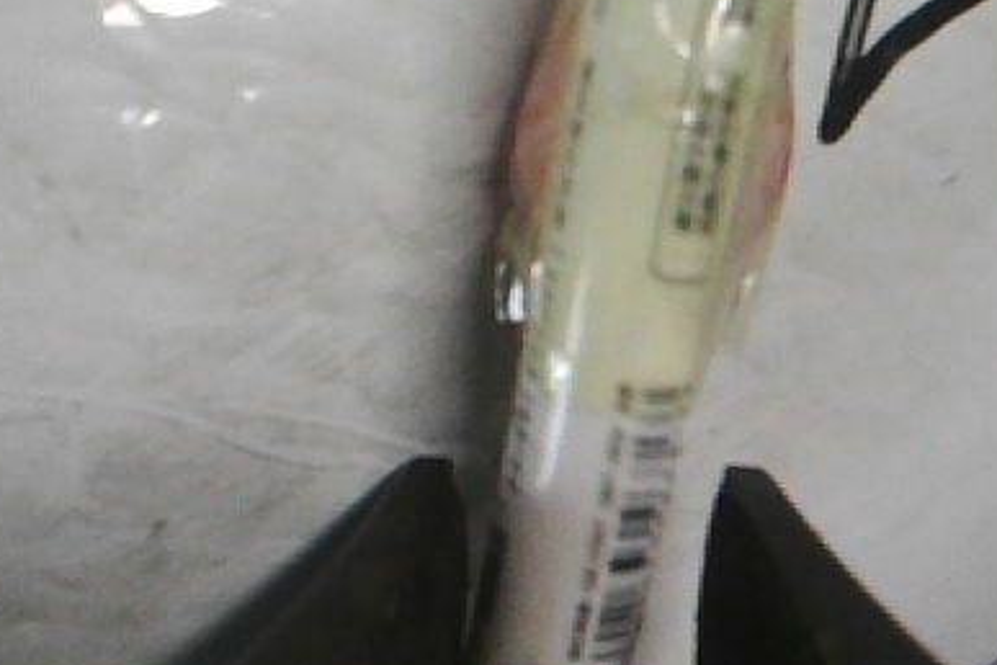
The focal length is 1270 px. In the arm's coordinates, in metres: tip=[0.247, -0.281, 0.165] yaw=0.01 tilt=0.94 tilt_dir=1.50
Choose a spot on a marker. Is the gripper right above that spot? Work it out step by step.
Marker: at (655, 251)
Where the gripper would land: (577, 557)
Gap right in the image ~ 0.002 m
Gap up in the image ~ 0.017 m
Image right, in the arm's axes = (cos(yaw), sin(yaw)) = (cos(0.01), sin(0.01)) = (1.000, 0.010)
Image up, in the arm's axes = (-sin(yaw), cos(yaw)) = (-0.010, 1.000)
Move = gap right * image right + gap up * image up = 0.002 * (1.000, 0.010) + 0.017 * (-0.010, 1.000) = (0.002, 0.017) m
Target = tip + move = (0.247, -0.281) + (0.002, 0.017) = (0.249, -0.264) m
Distance to move = sqrt(0.002**2 + 0.017**2) = 0.017 m
Lined up (within 0.02 m)? 0.017 < 0.02, so yes
